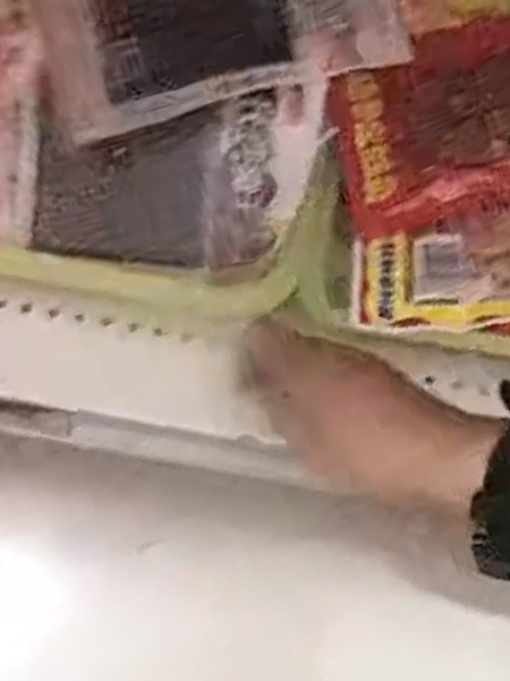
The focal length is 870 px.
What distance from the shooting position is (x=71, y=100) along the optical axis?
458mm

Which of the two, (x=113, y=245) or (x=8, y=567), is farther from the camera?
(x=8, y=567)

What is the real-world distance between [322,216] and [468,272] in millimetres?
76

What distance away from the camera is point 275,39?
1.476ft

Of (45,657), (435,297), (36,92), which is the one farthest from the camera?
(45,657)

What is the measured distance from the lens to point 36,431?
47.4cm

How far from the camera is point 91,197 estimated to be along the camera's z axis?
0.463 meters

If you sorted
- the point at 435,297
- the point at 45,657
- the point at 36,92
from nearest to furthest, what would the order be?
the point at 435,297, the point at 36,92, the point at 45,657

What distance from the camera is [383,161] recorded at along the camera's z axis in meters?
0.441

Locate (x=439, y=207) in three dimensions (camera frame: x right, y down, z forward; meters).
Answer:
(0.092, -0.066, 0.432)

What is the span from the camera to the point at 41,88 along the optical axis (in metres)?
0.459

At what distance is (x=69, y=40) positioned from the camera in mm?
461

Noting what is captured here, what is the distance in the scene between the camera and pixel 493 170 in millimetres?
433

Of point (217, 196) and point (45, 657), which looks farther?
point (45, 657)

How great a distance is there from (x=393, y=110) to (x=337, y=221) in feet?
0.217

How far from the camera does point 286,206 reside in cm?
43.2

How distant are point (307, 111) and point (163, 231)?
0.317ft

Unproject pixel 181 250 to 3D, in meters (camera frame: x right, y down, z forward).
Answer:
(-0.038, -0.047, 0.461)

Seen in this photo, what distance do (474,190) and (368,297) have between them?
7.8 centimetres

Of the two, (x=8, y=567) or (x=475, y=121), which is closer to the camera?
(x=475, y=121)

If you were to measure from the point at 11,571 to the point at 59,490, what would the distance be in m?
0.103

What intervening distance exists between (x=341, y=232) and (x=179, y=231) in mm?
87

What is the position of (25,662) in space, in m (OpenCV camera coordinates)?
(-0.247, 0.347, 0.925)
